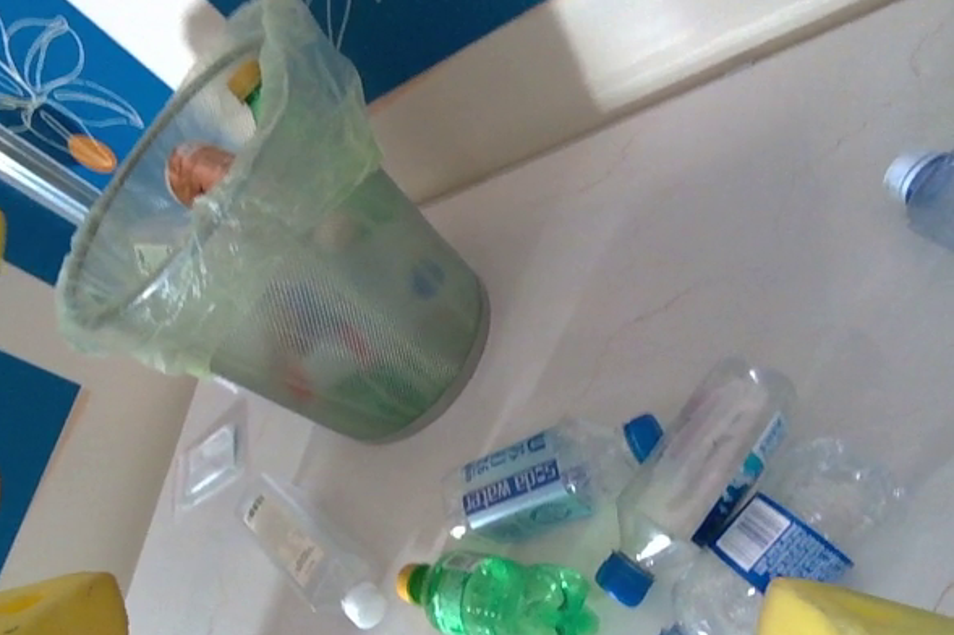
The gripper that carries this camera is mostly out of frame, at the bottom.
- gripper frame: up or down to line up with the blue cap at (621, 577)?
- Down.
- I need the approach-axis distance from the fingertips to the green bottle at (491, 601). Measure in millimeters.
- 229 millimeters.
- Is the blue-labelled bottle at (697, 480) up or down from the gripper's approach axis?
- Down.
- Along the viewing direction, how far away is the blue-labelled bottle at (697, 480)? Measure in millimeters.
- 366 millimeters.
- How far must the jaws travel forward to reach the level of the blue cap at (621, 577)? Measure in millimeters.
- 217 millimeters.
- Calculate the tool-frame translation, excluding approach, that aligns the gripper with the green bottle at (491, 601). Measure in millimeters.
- 34 millimeters to the right, 236 millimeters down.
